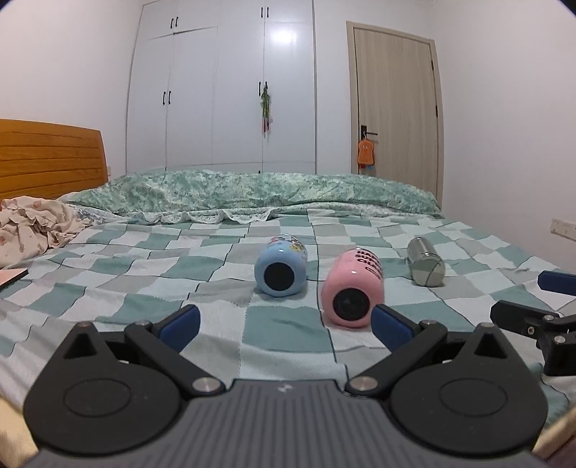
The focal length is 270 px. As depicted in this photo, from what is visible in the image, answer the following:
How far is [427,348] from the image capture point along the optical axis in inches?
2.96

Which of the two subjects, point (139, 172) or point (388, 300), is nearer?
point (388, 300)

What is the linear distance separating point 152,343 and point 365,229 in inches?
32.00

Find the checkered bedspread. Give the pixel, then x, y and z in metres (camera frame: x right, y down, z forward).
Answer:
(281,335), at (-0.008, 0.113, 0.307)

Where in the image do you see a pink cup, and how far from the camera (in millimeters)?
[353, 293], 312 millimeters

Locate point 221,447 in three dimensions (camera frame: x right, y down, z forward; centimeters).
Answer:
(-1.3, 4.0, 4.0)

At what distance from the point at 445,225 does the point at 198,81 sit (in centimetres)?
223.2

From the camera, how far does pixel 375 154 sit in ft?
7.20

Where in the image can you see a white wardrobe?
(223, 94)

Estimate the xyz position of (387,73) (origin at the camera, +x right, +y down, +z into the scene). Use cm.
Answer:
(91.0, -153.2, 200.9)

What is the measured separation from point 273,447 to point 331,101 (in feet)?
7.90

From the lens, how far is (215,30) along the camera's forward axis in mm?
1855

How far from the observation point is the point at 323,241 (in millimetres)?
725

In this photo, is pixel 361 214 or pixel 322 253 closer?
pixel 322 253

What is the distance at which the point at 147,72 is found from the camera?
1.93 metres

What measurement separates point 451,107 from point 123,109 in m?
3.09

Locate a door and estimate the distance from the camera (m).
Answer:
[396, 101], 2.076 m

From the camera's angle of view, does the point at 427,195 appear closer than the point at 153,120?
Yes

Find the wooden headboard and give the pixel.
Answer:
(50, 158)

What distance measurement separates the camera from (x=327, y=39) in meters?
1.92

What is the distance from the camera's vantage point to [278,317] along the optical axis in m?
0.35

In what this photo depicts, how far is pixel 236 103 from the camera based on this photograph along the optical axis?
2056 millimetres

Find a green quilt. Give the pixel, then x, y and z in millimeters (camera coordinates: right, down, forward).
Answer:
[259,193], at (-116, -192, 1079)
